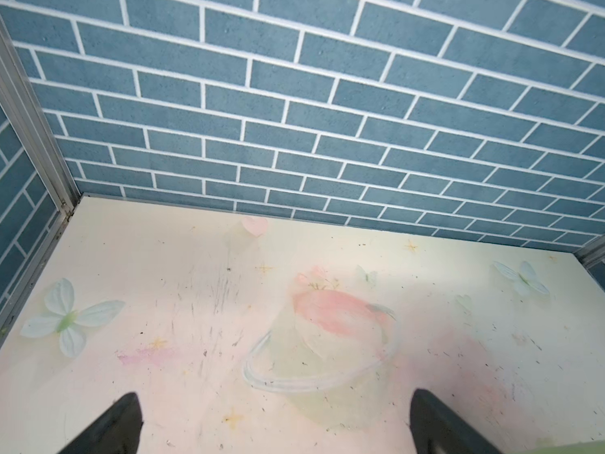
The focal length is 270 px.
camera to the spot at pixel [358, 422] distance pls Around 36.0 cm.
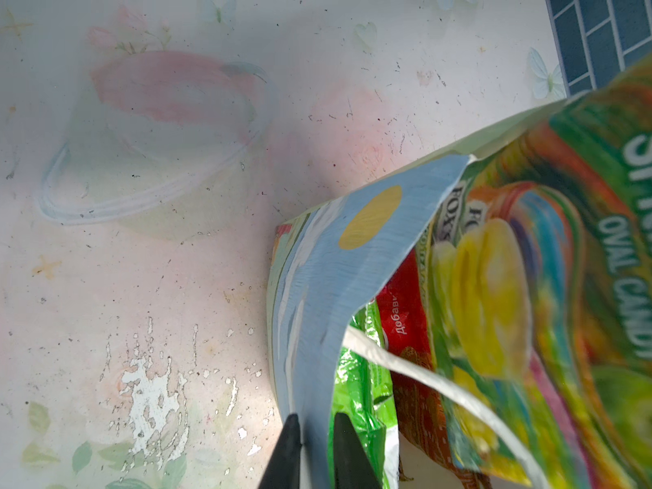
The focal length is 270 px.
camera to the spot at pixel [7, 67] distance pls Around 26.0 cm.
